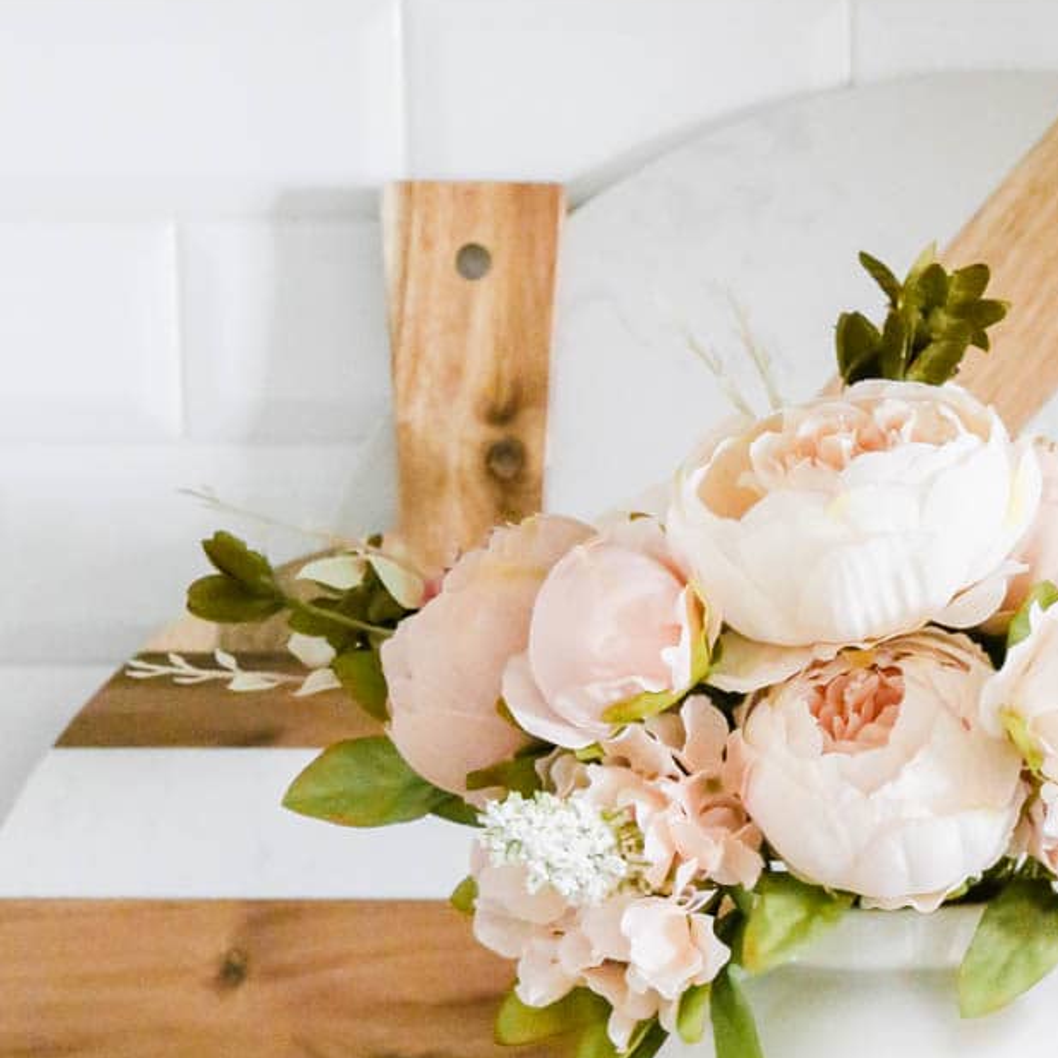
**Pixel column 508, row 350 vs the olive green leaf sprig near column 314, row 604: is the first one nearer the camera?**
No

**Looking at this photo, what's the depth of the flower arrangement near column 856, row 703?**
3.7ft

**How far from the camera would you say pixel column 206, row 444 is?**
5.0ft

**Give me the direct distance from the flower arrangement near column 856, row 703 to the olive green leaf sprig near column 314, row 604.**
0.7ft

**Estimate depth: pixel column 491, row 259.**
4.9ft

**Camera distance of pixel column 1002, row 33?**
5.0ft

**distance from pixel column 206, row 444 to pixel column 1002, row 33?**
1.1ft

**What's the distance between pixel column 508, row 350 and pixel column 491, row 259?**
0.1ft

